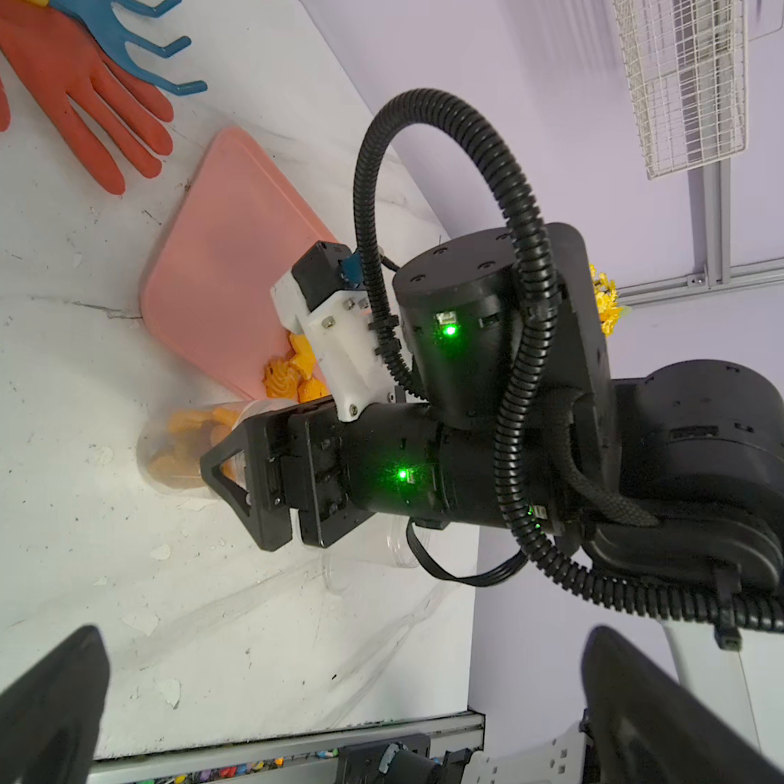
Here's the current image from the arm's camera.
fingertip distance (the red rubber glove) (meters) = 0.379
